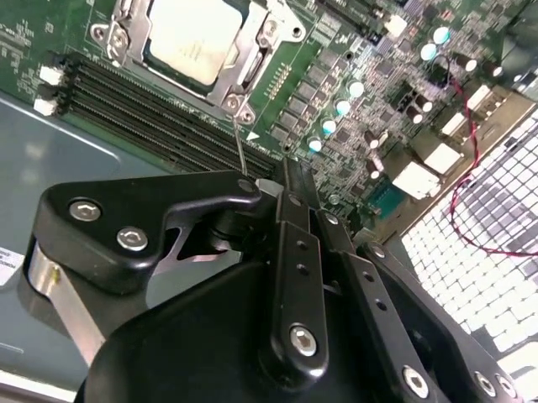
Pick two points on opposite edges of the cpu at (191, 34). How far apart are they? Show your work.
Physical span ~ 4.3 cm
Opposite edges: (151, 16), (227, 51)
Span in the image = sqrt((227 - 151)**2 + (51 - 16)**2) = 84 px
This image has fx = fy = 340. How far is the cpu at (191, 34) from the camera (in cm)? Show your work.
Distance from the camera = focal length * physical span / span in the image = 340 * 4.3 / 84 = 17.4 cm
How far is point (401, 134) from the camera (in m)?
0.210
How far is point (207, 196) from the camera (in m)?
0.098
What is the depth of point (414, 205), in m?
0.209
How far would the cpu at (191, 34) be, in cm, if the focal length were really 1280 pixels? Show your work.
Distance from the camera = focal length * physical span / span in the image = 1280 * 4.3 / 84 = 65.5 cm
